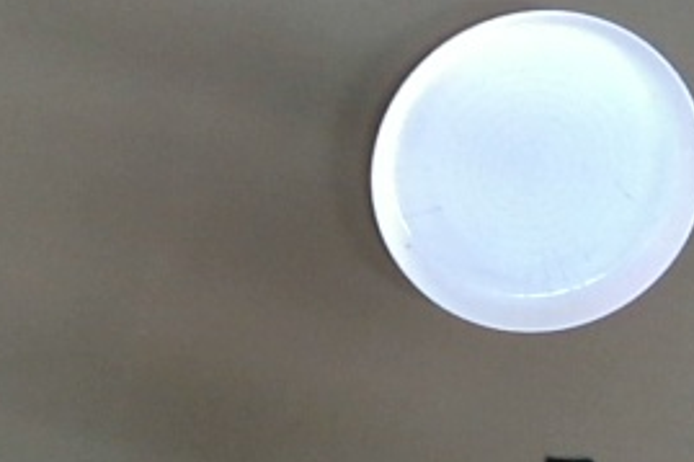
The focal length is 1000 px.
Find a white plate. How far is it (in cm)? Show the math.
Position in the image: (537, 179)
Edges: (539, 11), (539, 331)
Span in pixels = 331 - 11 = 320 px
True span ≈ 18.5 cm
Distance from the camera = focal length · true span / span in pixels = 1000 · 18.5 / 320 = 57.8 cm
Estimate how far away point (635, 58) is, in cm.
54.2
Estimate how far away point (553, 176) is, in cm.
56.4
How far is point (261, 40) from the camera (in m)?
0.552
